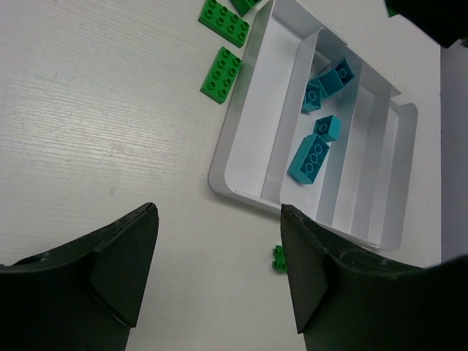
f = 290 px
How much does the cyan lego seen at 311,155 measure along its longest side?
Answer: Roughly 0.071m.
Please tell me the depth of the green lego seen at 227,66 as seen from the camera.
Answer: Roughly 0.351m.
need width of the green lego seen at 227,66
Answer: Roughly 0.031m.
